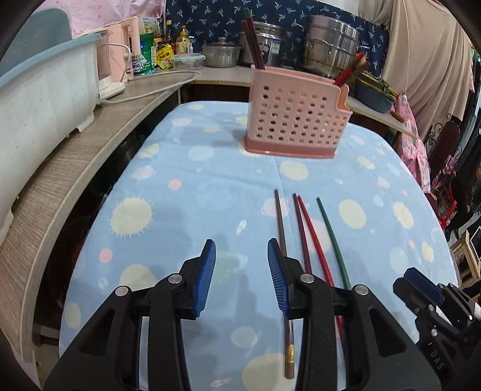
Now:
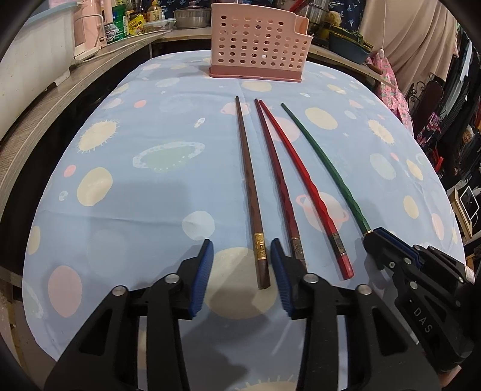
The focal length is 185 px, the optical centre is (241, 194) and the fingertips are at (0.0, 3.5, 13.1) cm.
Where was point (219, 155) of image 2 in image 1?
[261, 272]
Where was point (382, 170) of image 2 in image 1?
[397, 265]
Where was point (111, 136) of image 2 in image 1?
[148, 226]
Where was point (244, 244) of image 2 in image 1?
[277, 350]
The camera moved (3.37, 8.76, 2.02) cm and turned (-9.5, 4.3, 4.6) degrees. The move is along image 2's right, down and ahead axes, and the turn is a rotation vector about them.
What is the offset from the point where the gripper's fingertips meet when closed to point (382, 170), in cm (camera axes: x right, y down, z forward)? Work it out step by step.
Match in image 1: (397, 265)
Lens distortion: too large to triangulate
Depth: about 19.6 cm
Right of the camera: about 19.3 cm
Down from the camera: about -3.3 cm
Offset = (right, down, depth) - fingertips = (19.3, -3.3, 19.6) - (0.0, 3.5, 13.1) = (19.3, -6.8, 6.5) cm
Between the fingers? no
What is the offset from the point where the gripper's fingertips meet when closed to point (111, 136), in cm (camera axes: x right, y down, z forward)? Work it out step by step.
Match in image 1: (148, 226)
Lens distortion: too large to triangulate
Depth: about 18.3 cm
Right of the camera: about -16.3 cm
Down from the camera: about -7.3 cm
Offset = (right, down, depth) - fingertips = (-16.3, -7.3, 18.3) - (0.0, 3.5, 13.1) = (-16.3, -10.8, 5.2) cm
Between the fingers? no
